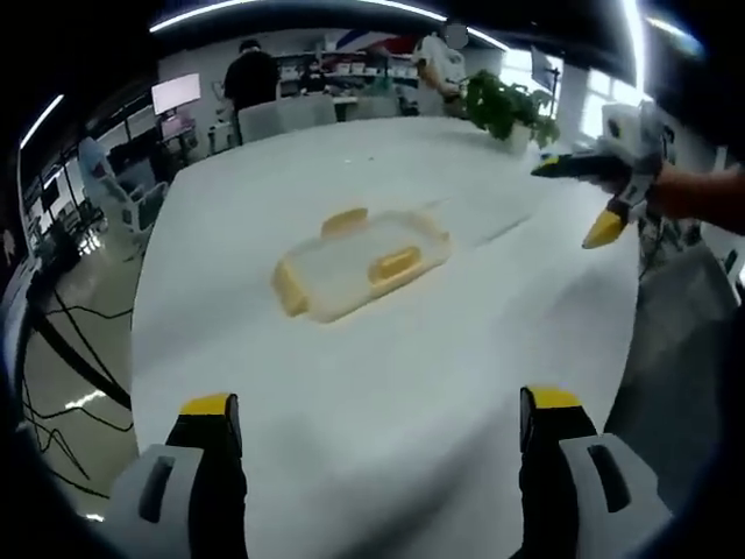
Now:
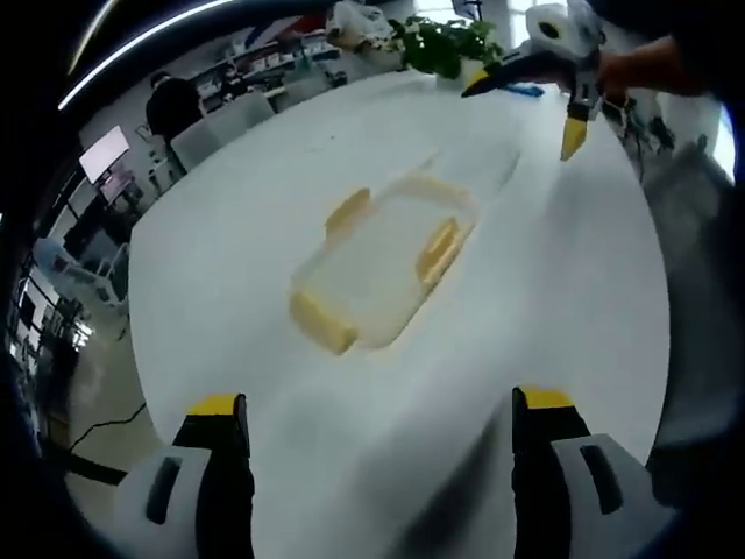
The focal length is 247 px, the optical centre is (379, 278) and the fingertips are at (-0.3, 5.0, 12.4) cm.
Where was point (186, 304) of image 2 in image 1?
[197, 248]
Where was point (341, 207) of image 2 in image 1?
[339, 215]
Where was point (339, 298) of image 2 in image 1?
[310, 279]
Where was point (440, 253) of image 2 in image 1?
[396, 270]
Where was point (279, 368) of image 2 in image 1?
[244, 313]
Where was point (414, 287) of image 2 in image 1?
[368, 290]
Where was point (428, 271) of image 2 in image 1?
[380, 280]
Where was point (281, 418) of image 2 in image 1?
[226, 348]
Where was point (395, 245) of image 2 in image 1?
[369, 256]
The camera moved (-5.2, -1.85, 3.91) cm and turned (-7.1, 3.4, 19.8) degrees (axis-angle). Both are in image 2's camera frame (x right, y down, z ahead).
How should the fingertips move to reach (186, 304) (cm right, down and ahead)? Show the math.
Match in image 1: (197, 248)
Lens distortion: too large to triangulate
Depth ≈ 23.4 cm
Right of the camera ≈ -23.7 cm
Down from the camera ≈ 3.2 cm
Offset = (right, down, depth) - fingertips = (-23.7, 3.2, 23.4) - (-0.3, 5.0, 12.4) = (-23.4, -1.8, 11.0) cm
Would closing now pinch that exact spot? no
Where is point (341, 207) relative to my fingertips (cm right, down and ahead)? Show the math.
Match in image 1: (339, 215)
Lens distortion: small
With the camera's turn undone = (339, 215) rotated by (7.1, -3.4, -19.8) degrees = (297, 202)
Disparity in x = 297 - 341 = -44 px
Pixels from centre = 297 - 379 = -82 px
Depth = (focal length · move right - pixels from centre · move ahead) / disparity = (247 · (-5.2) - (-82) · 3.91) / (-44) = (-1284.4 - (-320.62)) / (-44) = -963.78 / (-44) = 21.9 cm
Right of the camera ≈ -3.5 cm
Down from the camera ≈ -6.4 cm
Offset = (right, down, depth) - fingertips = (-3.5, -6.4, 21.9) - (-0.3, 5.0, 12.4) = (-3.2, -11.4, 9.5) cm
Would closing now pinch that exact spot? no
